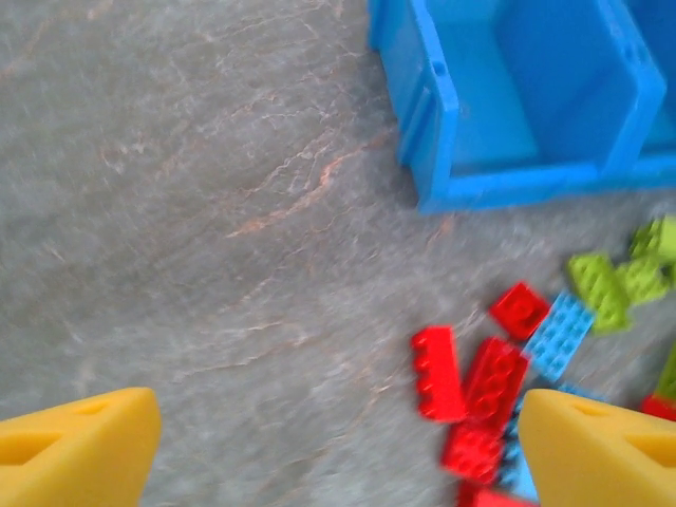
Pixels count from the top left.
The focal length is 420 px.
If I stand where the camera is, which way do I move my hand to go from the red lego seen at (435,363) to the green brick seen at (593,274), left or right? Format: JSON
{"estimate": "right"}

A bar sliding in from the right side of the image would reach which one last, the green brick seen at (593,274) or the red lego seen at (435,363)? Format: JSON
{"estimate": "the red lego"}

